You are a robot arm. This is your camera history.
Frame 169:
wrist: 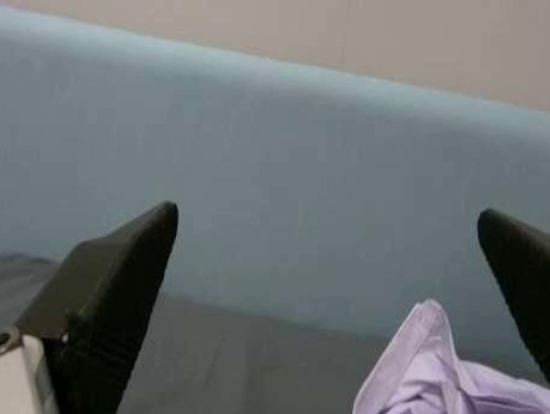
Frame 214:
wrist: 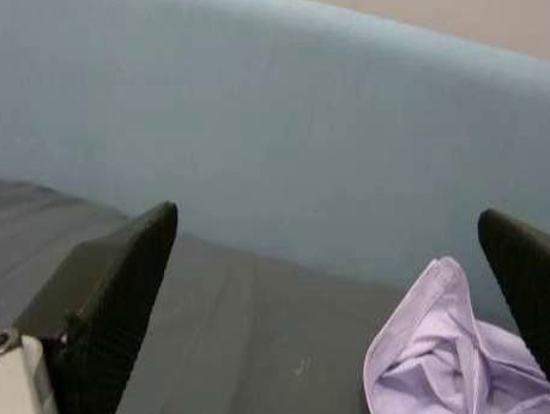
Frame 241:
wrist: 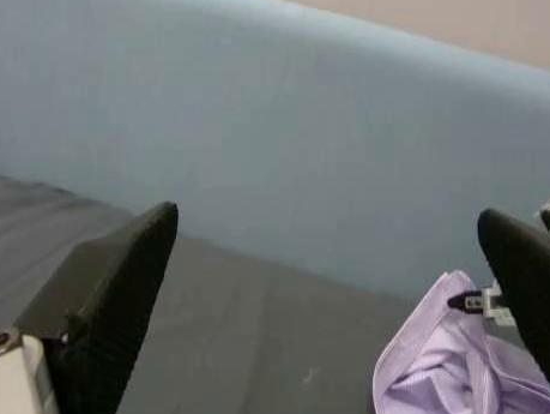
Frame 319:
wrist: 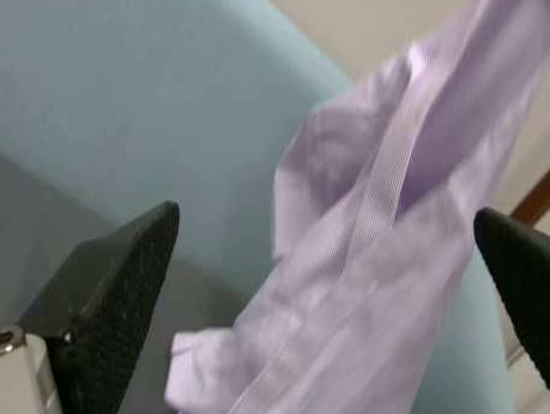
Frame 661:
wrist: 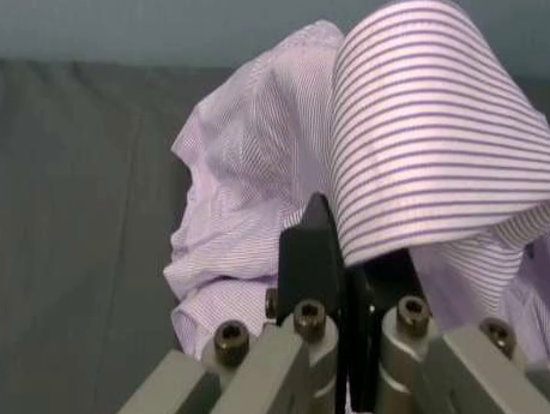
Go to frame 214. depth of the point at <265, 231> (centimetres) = 80
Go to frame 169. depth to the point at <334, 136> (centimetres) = 73
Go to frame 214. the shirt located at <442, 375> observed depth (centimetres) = 45
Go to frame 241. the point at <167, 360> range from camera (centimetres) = 47
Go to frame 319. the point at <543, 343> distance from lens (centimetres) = 10
